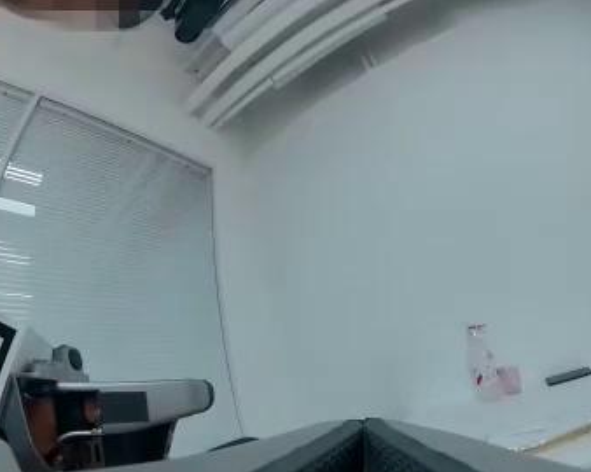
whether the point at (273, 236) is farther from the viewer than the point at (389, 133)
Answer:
Yes
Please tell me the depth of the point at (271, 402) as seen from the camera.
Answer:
Looking through the camera, the point at (271, 402) is about 1.25 m away.
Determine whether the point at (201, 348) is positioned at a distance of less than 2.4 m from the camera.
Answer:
Yes
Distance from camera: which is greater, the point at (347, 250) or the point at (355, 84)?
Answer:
Comparing the point at (355, 84) and the point at (347, 250), the more distant object is the point at (355, 84).
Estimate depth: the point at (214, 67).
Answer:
From the lens, the point at (214, 67) is about 2.02 m away.
